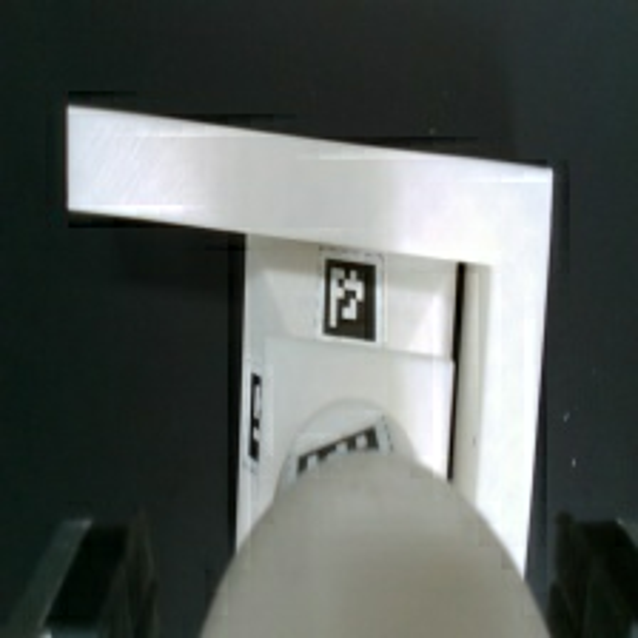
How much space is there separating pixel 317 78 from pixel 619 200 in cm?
12.5

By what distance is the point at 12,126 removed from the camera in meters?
0.18

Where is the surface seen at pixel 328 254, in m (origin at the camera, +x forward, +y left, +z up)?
(0.172, -0.002, 0.013)

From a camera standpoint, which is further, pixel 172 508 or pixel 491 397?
pixel 172 508

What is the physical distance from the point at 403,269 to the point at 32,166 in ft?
0.50

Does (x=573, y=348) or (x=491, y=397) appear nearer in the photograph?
(x=491, y=397)

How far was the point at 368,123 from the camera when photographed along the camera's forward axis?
0.594 ft

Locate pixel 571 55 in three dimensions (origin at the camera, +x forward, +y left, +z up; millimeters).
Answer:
(179, -98, 57)

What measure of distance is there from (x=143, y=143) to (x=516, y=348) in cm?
13.4

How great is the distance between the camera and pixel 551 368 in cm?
18.8

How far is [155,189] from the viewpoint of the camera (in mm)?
153

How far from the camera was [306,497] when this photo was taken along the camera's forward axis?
0.07 metres

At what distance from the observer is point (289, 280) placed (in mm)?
170

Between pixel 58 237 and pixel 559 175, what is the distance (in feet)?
0.67

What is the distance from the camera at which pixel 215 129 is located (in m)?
0.15

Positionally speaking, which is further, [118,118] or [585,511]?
[585,511]

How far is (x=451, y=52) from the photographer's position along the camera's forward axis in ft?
0.59

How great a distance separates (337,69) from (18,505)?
6.80 inches

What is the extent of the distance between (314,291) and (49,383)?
4.60 inches

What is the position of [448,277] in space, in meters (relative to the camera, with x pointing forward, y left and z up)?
(0.173, -0.048, 0.008)

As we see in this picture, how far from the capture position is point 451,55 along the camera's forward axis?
0.18 meters
